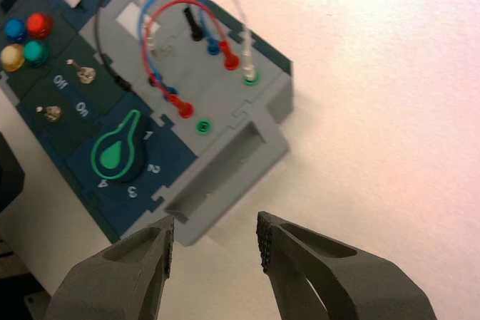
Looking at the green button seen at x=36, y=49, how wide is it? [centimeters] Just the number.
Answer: 2.5
